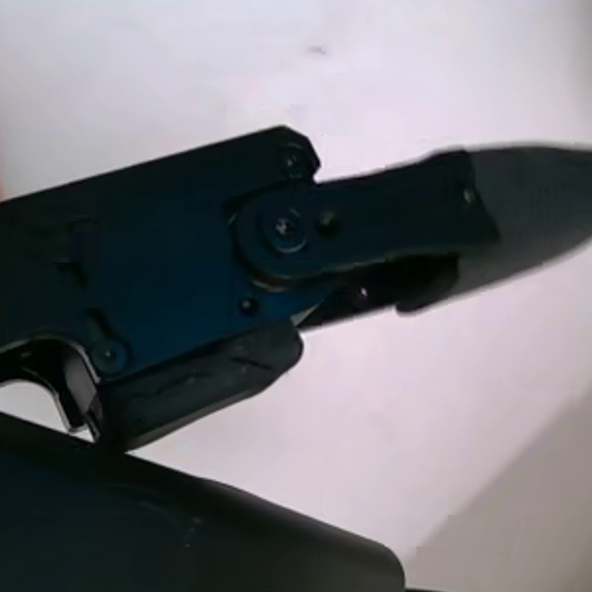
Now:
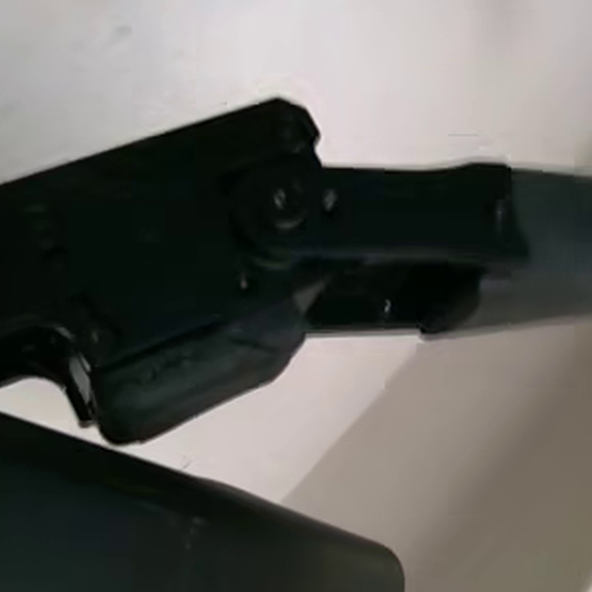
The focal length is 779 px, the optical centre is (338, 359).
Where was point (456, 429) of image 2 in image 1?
[540, 547]
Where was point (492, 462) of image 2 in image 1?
[576, 585]
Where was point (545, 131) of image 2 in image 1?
out of view
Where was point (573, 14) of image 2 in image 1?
out of view
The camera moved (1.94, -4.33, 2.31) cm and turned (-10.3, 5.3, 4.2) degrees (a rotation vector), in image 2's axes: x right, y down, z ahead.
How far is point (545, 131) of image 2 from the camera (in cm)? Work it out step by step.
In image 1: out of view, so can't triangulate
Depth ≈ 72.6 cm
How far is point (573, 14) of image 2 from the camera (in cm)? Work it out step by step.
In image 1: out of view, so can't triangulate
Depth ≈ 61.0 cm
